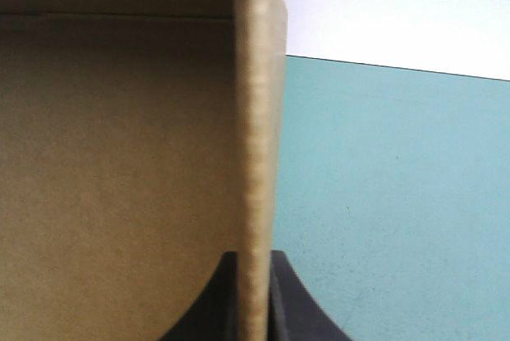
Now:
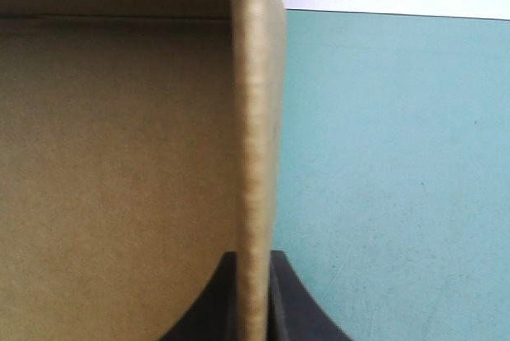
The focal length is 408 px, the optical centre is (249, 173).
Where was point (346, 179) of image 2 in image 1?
[284, 200]
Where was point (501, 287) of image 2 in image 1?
[405, 299]
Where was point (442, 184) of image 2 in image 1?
[364, 209]
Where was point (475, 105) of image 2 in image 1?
[398, 143]
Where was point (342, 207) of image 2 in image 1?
[278, 225]
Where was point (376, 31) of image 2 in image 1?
[322, 75]
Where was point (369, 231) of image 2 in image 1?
[299, 246]
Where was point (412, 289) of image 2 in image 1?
[330, 298]
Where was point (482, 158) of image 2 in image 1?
[399, 188]
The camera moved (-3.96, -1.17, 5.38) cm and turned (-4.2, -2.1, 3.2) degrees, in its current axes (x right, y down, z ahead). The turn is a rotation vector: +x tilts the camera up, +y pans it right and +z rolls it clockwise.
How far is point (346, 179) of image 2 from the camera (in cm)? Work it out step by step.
Same point in image 1: (284, 200)
Lens distortion: small
Corrected for the turn = (284, 200) rotated by (4.2, 2.1, -3.2) degrees = (300, 168)
Disparity in x = 300 − 346 = -46 px
Pixels from centre = 300 − 249 = 51 px
Depth = (focal length × move right − pixels from centre × move ahead) / disparity = (408 × (-3.96) − 51 × 5.38) / (-46) = (-1615.68 − 274.38) / (-46) = -1890.06 / (-46) = 41.1 cm
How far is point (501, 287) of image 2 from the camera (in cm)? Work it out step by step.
Same point in image 1: (405, 299)
Lens distortion: small
Corrected for the turn = (405, 299) rotated by (4.2, 2.1, -3.2) degrees = (425, 259)
Disparity in x = 425 − 501 = -76 px
Pixels from centre = 425 − 249 = 176 px
Depth = (focal length × move right − pixels from centre × move ahead) / disparity = (408 × (-3.96) − 176 × 5.38) / (-76) = (-1615.68 − 946.88) / (-76) = -2562.56 / (-76) = 33.7 cm
